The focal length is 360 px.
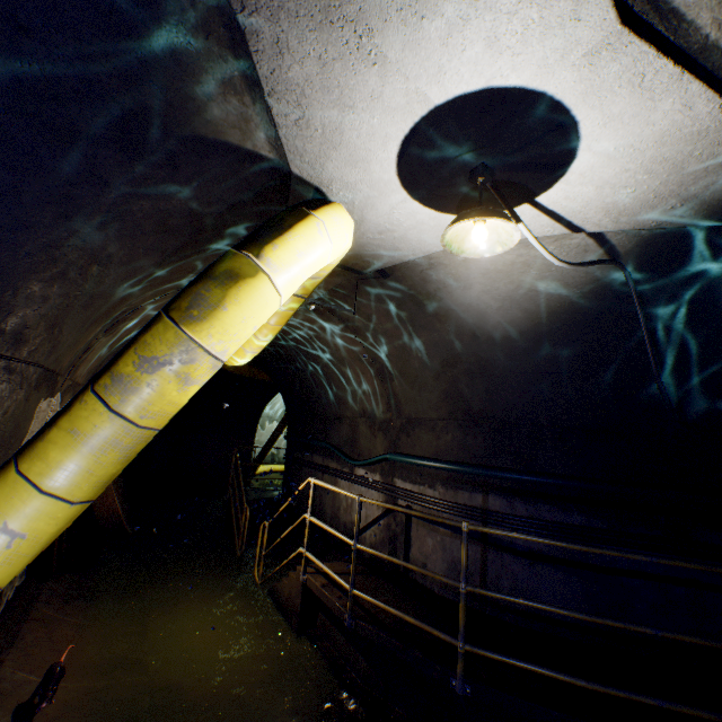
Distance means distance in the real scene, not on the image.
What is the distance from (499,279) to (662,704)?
11.8ft

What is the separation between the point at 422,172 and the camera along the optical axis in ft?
8.16

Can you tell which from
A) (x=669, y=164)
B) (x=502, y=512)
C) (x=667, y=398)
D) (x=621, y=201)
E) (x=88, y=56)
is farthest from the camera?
(x=502, y=512)

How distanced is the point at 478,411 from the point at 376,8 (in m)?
4.08

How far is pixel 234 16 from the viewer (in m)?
1.73

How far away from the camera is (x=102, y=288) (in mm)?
3039

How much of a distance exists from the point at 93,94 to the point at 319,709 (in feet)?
17.4

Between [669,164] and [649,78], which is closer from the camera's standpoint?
[649,78]

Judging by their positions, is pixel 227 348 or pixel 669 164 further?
pixel 669 164

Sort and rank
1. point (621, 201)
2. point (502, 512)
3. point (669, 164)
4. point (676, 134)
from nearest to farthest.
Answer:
1. point (676, 134)
2. point (669, 164)
3. point (621, 201)
4. point (502, 512)

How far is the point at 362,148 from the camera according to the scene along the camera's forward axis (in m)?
2.33

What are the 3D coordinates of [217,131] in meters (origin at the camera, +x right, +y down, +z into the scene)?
(-0.92, -1.47, 2.30)

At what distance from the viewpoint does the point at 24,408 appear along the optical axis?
2895 mm

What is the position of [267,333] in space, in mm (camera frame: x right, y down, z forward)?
(-1299, -386, 5039)

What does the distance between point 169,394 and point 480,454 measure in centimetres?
392

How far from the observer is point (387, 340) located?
17.6 feet

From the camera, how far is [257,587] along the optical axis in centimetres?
625

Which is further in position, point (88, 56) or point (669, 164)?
point (669, 164)

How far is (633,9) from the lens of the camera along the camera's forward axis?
157 centimetres

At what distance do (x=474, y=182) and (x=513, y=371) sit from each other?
8.31 ft

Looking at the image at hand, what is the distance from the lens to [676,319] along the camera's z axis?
11.8 feet

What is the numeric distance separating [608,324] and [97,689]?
21.0ft

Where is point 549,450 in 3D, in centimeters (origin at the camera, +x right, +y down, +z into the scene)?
(222, 106, 425)
